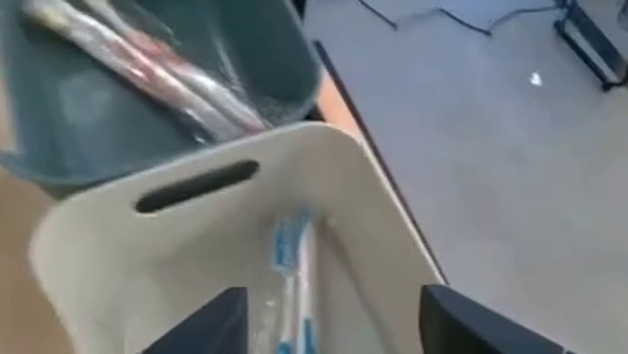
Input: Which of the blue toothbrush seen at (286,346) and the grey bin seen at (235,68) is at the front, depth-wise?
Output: blue toothbrush
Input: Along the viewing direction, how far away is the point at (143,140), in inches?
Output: 11.9
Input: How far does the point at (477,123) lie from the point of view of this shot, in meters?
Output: 1.451
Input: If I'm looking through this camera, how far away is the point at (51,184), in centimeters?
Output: 19.9
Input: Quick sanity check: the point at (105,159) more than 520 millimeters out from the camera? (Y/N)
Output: N
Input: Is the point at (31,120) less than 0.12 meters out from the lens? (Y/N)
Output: N
